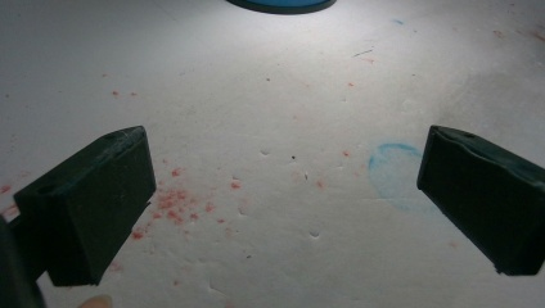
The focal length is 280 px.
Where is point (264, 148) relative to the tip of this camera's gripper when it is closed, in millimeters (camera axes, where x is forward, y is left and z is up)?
(60, 10, -1)

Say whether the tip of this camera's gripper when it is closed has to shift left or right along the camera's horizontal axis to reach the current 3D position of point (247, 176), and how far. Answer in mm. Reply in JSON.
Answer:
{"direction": "left", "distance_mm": 19}

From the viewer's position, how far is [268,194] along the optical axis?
0.482ft

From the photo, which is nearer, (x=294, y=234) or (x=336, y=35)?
(x=294, y=234)

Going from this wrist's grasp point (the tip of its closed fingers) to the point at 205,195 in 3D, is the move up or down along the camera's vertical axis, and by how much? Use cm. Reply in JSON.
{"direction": "down", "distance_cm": 2.6}

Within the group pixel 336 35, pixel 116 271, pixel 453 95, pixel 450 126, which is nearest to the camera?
pixel 116 271

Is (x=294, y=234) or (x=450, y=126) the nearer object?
(x=294, y=234)

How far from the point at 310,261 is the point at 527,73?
270 mm

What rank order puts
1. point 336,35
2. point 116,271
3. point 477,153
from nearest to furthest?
point 477,153
point 116,271
point 336,35

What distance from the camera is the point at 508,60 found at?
25.9 centimetres

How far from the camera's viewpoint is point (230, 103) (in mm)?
191

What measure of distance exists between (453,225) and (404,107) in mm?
93

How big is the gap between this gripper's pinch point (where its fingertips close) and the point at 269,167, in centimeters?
5.3

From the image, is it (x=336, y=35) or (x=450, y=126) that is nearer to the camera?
(x=450, y=126)

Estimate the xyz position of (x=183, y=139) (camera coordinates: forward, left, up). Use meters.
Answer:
(0.167, 0.053, 0.009)

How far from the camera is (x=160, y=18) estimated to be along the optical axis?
259 mm

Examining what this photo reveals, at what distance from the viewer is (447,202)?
0.07m

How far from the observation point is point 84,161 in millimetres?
64

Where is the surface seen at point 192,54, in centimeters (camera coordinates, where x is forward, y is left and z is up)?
(22.5, 6.5, 8.1)

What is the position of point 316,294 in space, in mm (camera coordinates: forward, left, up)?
(118, -19, -60)

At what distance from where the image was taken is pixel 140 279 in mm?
116

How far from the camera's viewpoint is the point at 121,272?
0.383 ft

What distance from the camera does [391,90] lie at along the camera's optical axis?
0.21m

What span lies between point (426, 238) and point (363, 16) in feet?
0.82

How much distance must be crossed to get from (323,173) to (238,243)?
61 mm

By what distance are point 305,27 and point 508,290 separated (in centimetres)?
24.7
